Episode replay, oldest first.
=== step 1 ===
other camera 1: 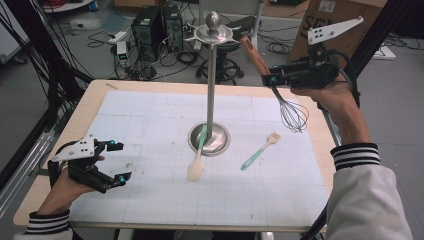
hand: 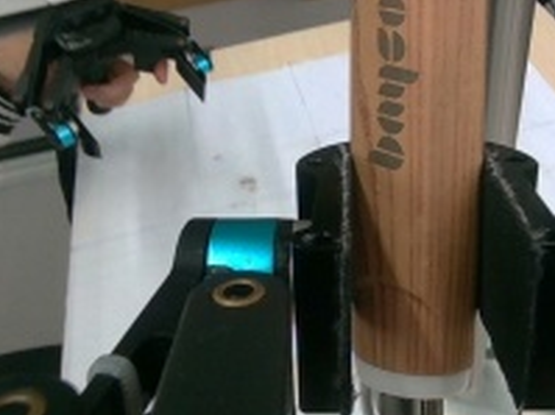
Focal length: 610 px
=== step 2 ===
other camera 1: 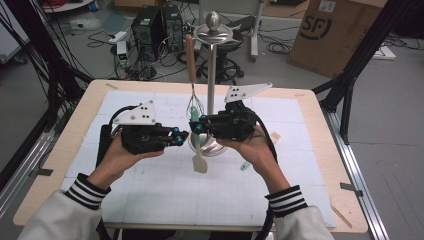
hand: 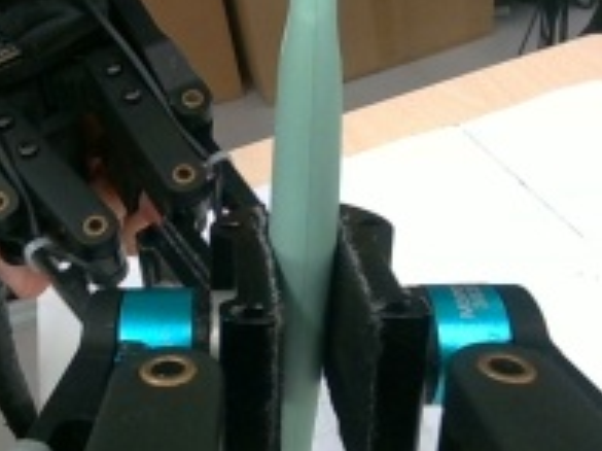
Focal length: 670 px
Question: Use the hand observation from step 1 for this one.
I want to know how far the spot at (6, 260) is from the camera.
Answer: Approx. 146.7 cm

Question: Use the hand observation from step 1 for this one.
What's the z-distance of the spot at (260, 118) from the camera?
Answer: Approx. 65.5 cm

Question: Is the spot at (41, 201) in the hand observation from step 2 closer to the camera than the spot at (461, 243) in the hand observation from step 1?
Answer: No

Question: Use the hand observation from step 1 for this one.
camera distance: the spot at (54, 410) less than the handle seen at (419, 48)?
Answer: Yes

